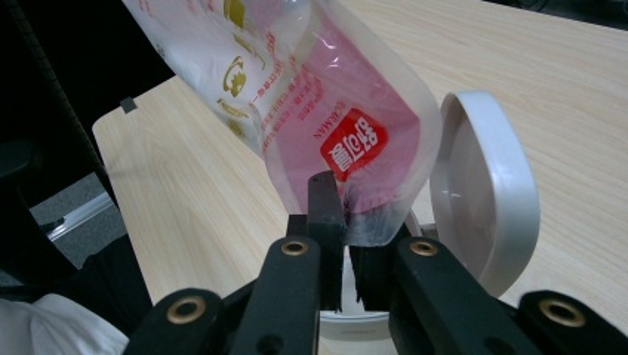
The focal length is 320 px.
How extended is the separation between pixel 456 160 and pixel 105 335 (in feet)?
1.237

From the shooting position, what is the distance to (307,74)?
0.113 metres

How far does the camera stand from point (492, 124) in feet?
0.346

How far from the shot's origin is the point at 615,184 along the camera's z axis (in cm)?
26.9

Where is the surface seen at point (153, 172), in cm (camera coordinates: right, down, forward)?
(-20.5, -0.6, 41.1)

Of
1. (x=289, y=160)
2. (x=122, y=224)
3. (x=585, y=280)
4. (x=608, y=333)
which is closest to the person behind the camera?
(x=608, y=333)

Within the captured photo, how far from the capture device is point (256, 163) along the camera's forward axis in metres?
0.379

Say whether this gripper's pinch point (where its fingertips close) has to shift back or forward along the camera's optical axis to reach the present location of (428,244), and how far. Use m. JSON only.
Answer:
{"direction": "back", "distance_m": 0.038}

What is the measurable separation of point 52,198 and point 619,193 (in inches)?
68.05

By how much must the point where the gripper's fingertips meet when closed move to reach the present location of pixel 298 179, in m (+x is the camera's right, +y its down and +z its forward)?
(-0.015, -0.005, 0.025)

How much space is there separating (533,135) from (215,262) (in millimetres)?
337

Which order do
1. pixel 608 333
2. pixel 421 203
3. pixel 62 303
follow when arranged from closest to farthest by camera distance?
1. pixel 608 333
2. pixel 421 203
3. pixel 62 303

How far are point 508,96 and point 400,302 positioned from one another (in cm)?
36.6

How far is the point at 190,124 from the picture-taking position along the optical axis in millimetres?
458

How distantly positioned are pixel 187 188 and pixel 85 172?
3.830 ft

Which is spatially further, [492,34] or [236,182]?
[492,34]

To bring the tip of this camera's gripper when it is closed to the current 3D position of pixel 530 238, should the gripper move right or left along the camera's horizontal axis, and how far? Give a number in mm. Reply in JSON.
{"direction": "right", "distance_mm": 55}

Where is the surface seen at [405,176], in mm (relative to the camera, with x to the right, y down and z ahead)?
(26, 0, 90)

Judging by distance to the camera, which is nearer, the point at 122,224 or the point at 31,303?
the point at 31,303

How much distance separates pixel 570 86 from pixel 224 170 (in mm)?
399

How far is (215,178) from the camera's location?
0.379 meters

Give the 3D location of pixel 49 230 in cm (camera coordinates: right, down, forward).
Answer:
(-101.1, 20.3, 122.3)

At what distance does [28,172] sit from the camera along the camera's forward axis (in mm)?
410

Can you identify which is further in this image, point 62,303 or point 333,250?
point 62,303

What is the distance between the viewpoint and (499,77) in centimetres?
38.1

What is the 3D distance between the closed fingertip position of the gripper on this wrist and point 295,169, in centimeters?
3.2

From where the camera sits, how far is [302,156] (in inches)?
5.23
